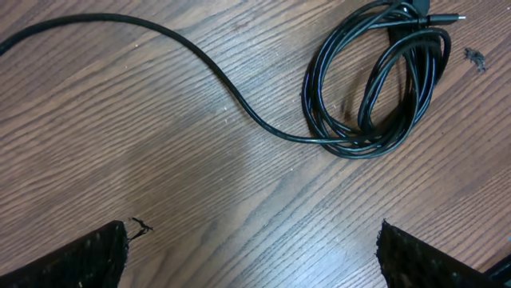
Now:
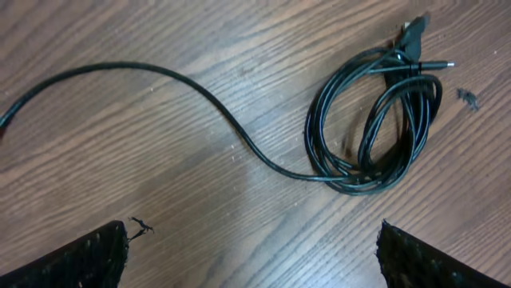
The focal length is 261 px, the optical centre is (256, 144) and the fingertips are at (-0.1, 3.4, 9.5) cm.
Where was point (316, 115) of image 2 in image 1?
[314, 75]
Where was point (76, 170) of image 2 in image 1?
[58, 133]
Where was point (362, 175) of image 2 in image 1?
[361, 138]
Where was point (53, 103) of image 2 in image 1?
[28, 60]
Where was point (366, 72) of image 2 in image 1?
[369, 27]
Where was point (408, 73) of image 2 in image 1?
[414, 28]
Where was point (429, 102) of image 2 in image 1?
[436, 61]
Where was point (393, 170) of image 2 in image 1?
[393, 133]
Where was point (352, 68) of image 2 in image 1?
[354, 22]
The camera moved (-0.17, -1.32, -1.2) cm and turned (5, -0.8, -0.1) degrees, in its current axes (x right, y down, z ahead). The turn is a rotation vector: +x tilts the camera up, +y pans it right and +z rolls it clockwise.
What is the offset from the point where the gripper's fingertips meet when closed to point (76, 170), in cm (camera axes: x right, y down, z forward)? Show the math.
Same point in image 1: (58, 133)
Lens distortion: small
With the camera's turn undone = (58, 133) rotated by (-5, 0.8, 0.1) degrees = (64, 155)
Disparity in y = 155 − 170 = -15 px
Pixels from centre = 155 − 144 = 11 px
Depth = (focal length × move down − pixels from centre × move ahead) ÷ disparity = (261 × (-1.32) − 11 × (-1.2)) ÷ (-15) = (-344.52 − (-13.2)) ÷ (-15) = -331.32 ÷ (-15) = 22.1 cm
Right of the camera ≈ -15.5 cm
Down from the camera ≈ 2.2 cm
Offset = (right, down, depth) − fingertips = (-15.5, 2.2, 22.1) − (-0.1, 3.4, 9.5) = (-15.4, -1.2, 12.6) cm
Between the fingers? no
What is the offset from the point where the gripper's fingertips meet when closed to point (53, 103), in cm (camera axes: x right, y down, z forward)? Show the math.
Same point in image 1: (28, 60)
Lens distortion: small
With the camera's turn undone = (28, 60) rotated by (-5, 0.8, 0.1) degrees = (40, 85)
Disparity in y = 85 − 103 = -18 px
Pixels from centre = 85 − 144 = -59 px
Depth = (focal length × move down − pixels from centre × move ahead) ÷ disparity = (261 × (-1.32) − (-59) × (-1.2)) ÷ (-18) = (-344.52 − 70.8) ÷ (-18) = -415.32 ÷ (-18) = 23.1 cm
Right of the camera ≈ -18.2 cm
Down from the camera ≈ -3.7 cm
Offset = (right, down, depth) − fingertips = (-18.2, -3.7, 23.1) − (-0.1, 3.4, 9.5) = (-18.1, -7.1, 13.6) cm
Between the fingers? no
